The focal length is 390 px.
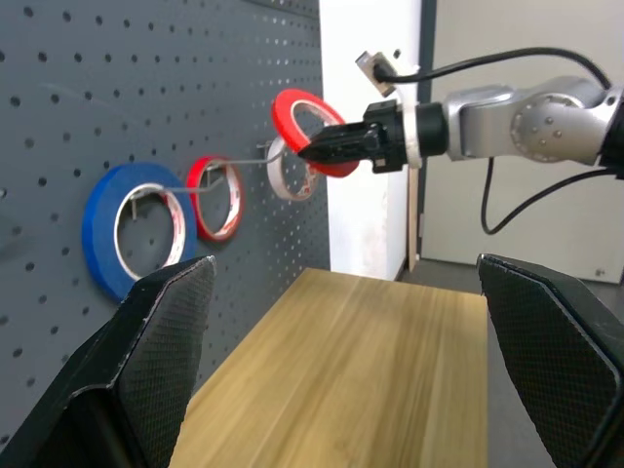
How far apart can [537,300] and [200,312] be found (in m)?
0.074

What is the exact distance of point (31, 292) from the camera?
0.251 metres

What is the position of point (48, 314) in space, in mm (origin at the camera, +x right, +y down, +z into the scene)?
(-181, 55, 263)

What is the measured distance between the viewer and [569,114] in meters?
0.295

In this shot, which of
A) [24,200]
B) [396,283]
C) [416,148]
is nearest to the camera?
[24,200]

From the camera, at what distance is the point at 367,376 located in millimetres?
431

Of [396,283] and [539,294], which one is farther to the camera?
[396,283]

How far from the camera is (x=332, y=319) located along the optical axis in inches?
20.94

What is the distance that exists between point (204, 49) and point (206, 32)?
19 millimetres

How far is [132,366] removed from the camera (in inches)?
2.42

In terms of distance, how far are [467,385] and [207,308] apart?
0.401 meters

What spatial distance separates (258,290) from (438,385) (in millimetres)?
255

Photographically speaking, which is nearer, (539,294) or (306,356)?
(539,294)

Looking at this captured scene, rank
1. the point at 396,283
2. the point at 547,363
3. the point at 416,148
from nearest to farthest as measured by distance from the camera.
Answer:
the point at 547,363
the point at 416,148
the point at 396,283

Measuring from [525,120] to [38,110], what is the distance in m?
0.356

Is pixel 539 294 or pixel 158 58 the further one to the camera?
pixel 158 58

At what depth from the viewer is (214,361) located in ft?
1.455

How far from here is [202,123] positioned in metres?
0.385

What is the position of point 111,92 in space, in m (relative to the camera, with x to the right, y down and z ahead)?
(-0.151, -0.109, 0.289)

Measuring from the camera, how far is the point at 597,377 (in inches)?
2.41

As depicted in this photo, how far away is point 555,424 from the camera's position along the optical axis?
2.79 inches

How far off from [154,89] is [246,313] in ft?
0.960

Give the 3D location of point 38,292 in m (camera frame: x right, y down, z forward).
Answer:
(-0.183, 0.039, 0.255)
